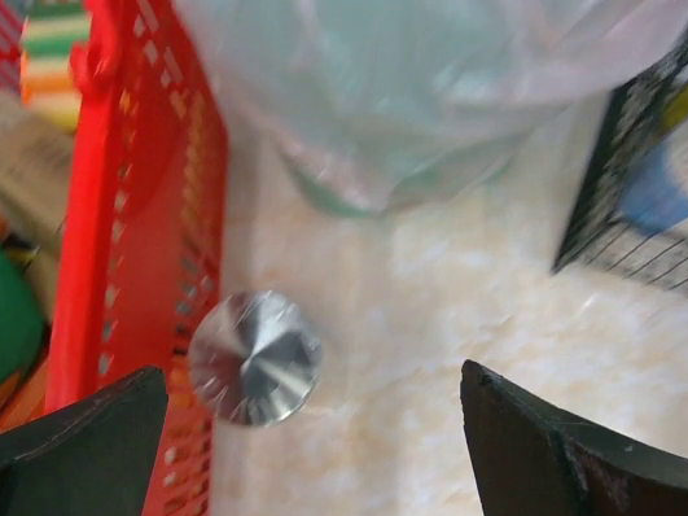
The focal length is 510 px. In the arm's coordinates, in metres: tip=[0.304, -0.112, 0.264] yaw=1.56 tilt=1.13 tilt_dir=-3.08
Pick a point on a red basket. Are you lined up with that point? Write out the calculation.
Red basket: pixel (140, 252)
Where the gripper would land if lowered straight down: (362, 418)
Gap right in the image ≈ -0.101 m
Gap up in the image ≈ 0.075 m
Image right, in the arm's axes = (cos(yaw), sin(yaw)) = (cos(1.56), sin(1.56)) = (0.011, 1.000)
Image up, in the arm's axes = (-sin(yaw), cos(yaw)) = (-1.000, 0.011)
Move = gap right * image right + gap up * image up = -0.101 * (0.011, 1.000) + 0.075 * (-1.000, 0.011) = (-0.076, -0.100) m
Target = tip + move = (0.304, -0.112) + (-0.076, -0.100) = (0.228, -0.212) m
Length of the move = sqrt((-0.076)^2 + (-0.100)^2) = 0.126 m
Lined up (within 0.02 m)? 0.126 >= 0.02, so no
